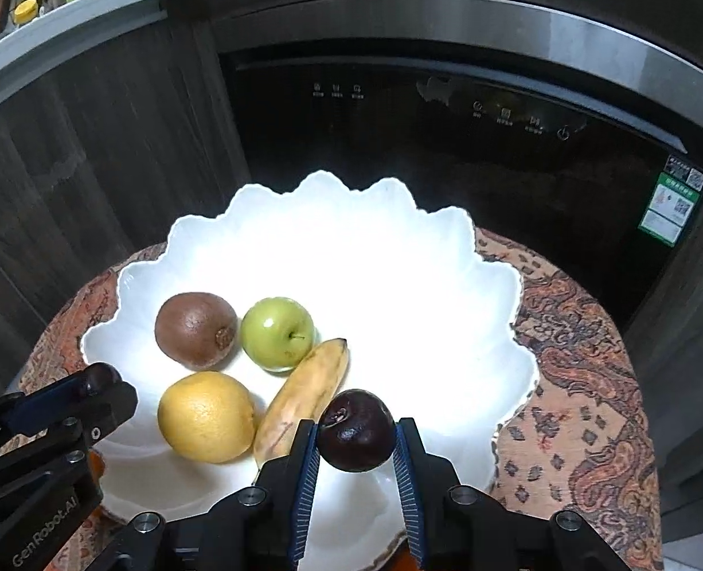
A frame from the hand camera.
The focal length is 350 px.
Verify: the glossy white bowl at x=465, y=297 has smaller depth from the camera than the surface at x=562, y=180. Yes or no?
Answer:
yes
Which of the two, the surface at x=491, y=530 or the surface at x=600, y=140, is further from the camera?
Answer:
surface at x=600, y=140
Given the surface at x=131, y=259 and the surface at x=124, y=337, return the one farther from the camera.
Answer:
surface at x=131, y=259
